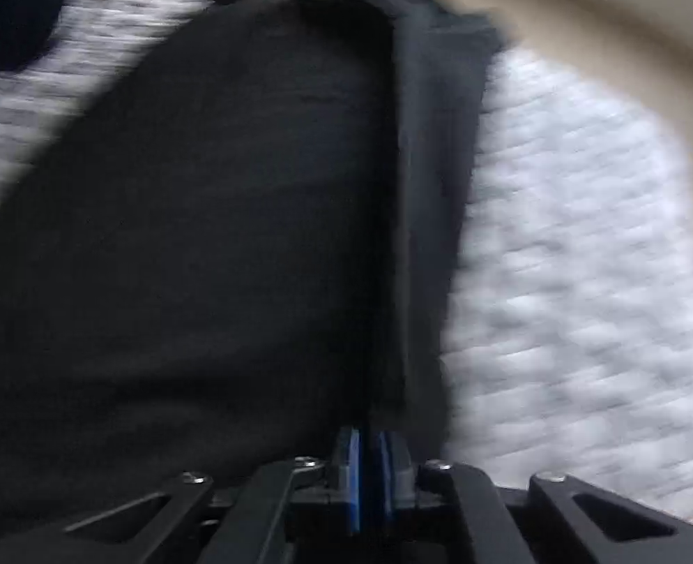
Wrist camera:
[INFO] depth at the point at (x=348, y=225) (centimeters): 25.8
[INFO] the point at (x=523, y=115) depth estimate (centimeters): 36.0
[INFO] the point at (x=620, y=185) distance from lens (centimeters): 33.4
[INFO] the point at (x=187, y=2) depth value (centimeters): 39.5
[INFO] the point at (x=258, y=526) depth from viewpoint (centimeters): 6.9
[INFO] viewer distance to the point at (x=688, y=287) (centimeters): 28.4
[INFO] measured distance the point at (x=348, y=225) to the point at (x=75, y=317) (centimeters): 13.8
